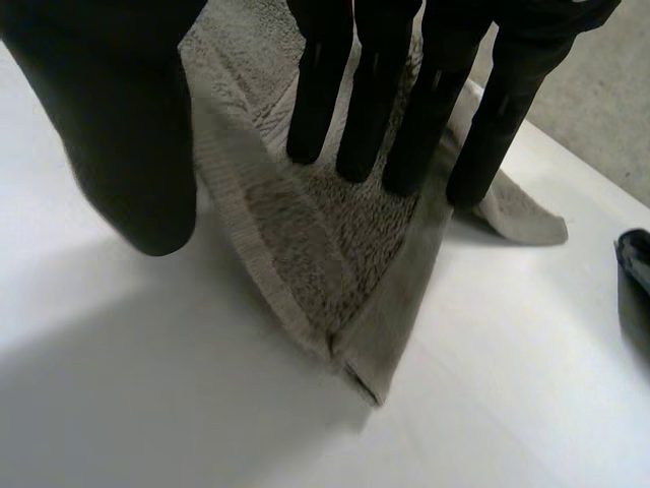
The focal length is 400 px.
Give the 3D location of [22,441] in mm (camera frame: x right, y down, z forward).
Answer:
(-58, 39, 77)

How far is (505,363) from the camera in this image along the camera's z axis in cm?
15.7

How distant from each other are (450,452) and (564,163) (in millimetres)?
463

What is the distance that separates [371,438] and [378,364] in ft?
0.08

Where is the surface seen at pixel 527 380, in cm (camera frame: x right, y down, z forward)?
(8.1, 5.5, 15.6)

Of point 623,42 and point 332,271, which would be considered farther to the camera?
point 623,42

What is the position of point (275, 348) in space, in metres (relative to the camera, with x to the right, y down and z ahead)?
(-0.013, 0.031, 0.116)

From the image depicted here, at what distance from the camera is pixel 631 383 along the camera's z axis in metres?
0.19

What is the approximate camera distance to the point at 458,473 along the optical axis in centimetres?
11.4

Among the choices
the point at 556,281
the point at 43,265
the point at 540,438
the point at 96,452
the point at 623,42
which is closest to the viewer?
the point at 96,452

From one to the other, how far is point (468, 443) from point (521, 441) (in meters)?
0.02

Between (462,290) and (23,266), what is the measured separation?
6.35 inches

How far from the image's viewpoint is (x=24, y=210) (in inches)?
4.39

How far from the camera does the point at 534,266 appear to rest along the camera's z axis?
0.754 feet

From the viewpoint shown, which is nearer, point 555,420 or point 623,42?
point 555,420

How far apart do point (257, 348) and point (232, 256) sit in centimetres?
3.4

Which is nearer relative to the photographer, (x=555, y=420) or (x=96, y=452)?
(x=96, y=452)

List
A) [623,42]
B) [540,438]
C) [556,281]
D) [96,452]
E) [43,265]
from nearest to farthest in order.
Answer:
[96,452] < [43,265] < [540,438] < [556,281] < [623,42]

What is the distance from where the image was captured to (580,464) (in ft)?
0.45

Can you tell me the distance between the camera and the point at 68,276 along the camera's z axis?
0.10 m

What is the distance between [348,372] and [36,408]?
0.08 meters

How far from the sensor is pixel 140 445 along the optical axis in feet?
0.28

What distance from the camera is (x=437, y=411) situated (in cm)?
12.6
